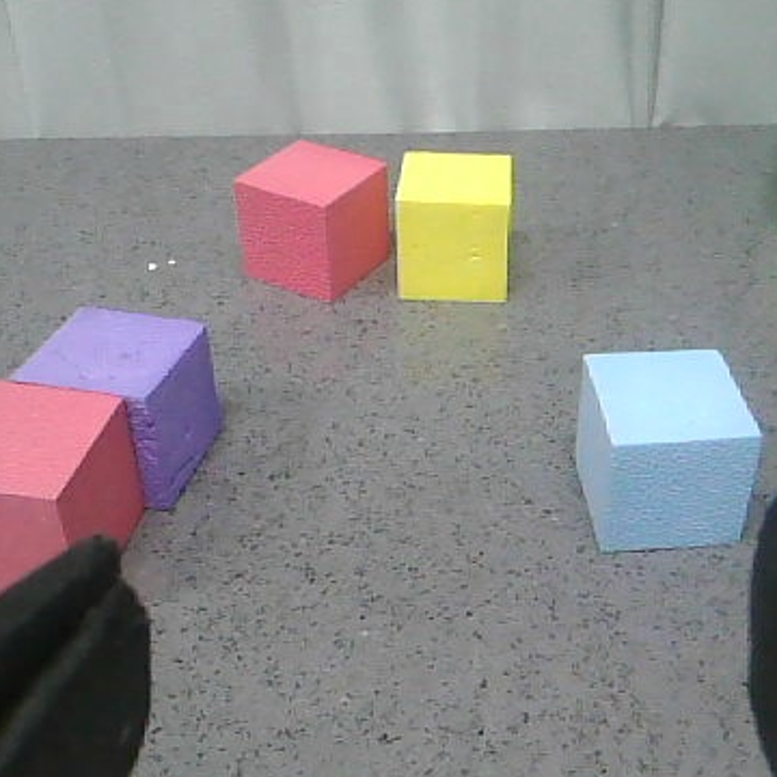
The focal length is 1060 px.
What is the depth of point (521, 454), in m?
0.487
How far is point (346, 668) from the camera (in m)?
0.389
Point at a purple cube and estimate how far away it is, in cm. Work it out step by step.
Pixel: (150, 359)
Edge pixels: (71, 317), (209, 448)
Apparent span = √((209 − 71)² + (448 − 317)²) = 190 px
Physical span ≈ 8.1 cm
Distance = focal length × physical span ÷ apparent span = 1060 × 8.1 ÷ 190 = 45.2 cm
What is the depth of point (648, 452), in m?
0.407
